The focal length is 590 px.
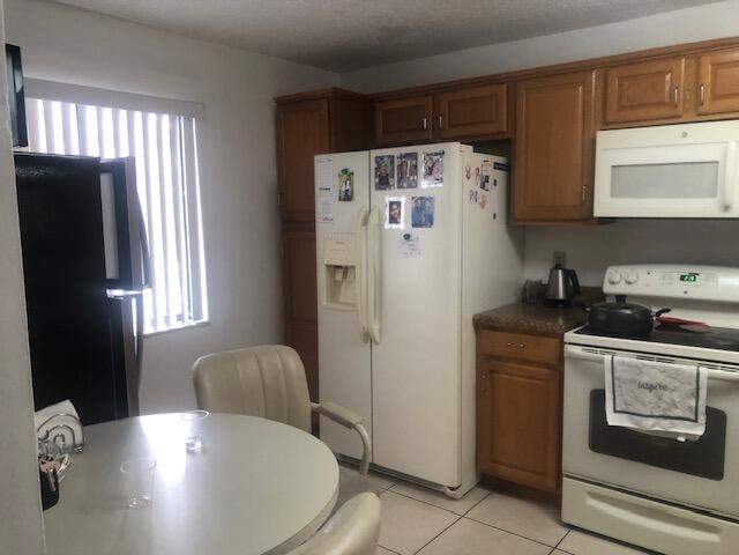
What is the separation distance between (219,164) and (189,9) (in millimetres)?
889

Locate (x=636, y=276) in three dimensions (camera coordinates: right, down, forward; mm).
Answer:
(1289, -3, 2834)

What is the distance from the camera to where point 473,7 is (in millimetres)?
2777

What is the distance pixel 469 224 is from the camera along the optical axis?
9.27ft

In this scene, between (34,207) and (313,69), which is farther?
(313,69)

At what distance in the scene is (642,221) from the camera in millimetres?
3023

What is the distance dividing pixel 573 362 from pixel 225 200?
6.95ft

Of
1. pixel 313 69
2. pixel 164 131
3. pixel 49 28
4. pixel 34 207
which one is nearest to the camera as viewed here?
pixel 34 207

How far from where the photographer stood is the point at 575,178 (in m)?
2.86

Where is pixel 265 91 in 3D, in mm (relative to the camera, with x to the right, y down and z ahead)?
(-646, -1145, 3633)

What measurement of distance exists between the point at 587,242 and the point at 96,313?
96.7 inches

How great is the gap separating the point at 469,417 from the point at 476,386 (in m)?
0.16

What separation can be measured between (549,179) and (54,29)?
2.43 meters

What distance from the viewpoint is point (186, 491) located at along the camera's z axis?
1.45 meters

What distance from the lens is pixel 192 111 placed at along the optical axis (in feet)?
10.6

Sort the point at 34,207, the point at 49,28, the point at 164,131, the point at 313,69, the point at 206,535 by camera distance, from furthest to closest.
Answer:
the point at 313,69, the point at 164,131, the point at 49,28, the point at 34,207, the point at 206,535

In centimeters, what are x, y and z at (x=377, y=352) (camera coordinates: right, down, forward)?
(4, 39, 306)

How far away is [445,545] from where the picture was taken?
253 centimetres

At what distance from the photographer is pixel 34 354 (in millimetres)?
2160

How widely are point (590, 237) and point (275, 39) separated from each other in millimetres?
2052

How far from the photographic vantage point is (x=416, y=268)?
2.87m

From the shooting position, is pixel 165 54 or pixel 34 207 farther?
pixel 165 54

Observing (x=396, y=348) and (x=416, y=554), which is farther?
(x=396, y=348)
